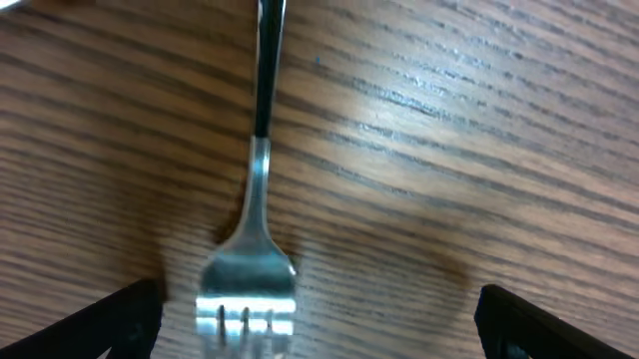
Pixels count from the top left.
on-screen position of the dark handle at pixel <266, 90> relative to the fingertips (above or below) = above
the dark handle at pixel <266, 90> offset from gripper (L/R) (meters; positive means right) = -0.013
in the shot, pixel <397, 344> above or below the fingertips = below
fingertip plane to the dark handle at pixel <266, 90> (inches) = 0.6
